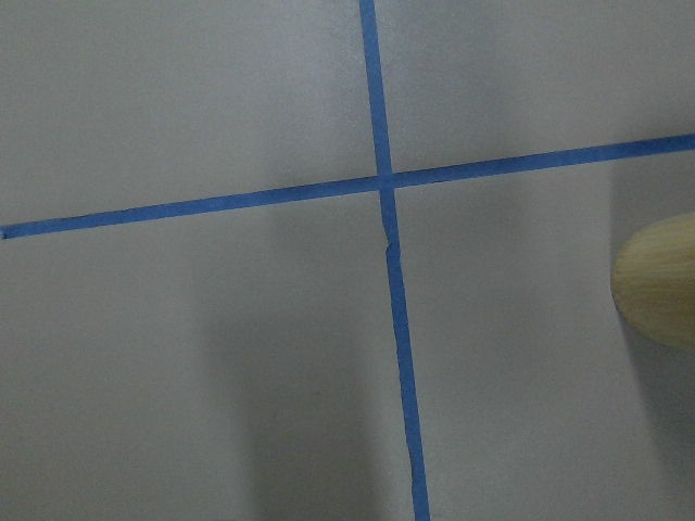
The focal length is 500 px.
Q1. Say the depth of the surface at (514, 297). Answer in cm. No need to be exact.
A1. 33 cm

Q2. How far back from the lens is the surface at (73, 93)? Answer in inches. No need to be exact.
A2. 15 in

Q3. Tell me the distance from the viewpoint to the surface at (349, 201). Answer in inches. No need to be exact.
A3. 14 in

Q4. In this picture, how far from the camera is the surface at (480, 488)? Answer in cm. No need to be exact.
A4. 34 cm

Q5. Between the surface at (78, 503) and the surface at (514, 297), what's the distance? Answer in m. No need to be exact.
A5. 0.35 m

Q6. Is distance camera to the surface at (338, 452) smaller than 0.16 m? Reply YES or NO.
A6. NO

